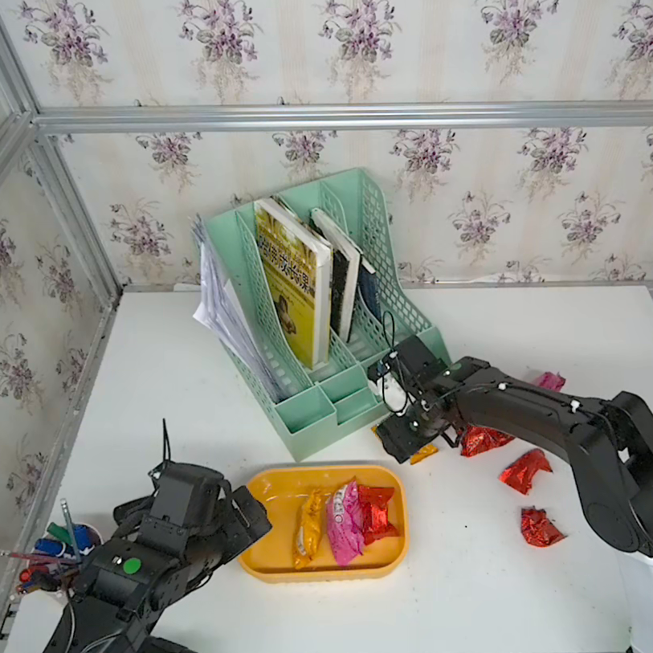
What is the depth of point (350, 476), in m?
0.907
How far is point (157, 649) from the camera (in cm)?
67.2
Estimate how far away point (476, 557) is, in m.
0.874
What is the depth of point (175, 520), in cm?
58.8
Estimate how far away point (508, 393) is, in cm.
65.8
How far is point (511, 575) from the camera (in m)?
0.863
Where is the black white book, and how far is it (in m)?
(344, 255), 0.982 m
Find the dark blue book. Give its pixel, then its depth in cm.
(370, 294), 105.8 cm
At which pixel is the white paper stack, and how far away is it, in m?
(216, 308), 0.796 m
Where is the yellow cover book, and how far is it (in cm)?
(299, 263), 94.6 cm
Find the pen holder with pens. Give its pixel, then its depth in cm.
(65, 543), 78.2 cm
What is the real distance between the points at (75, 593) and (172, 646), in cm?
21.0
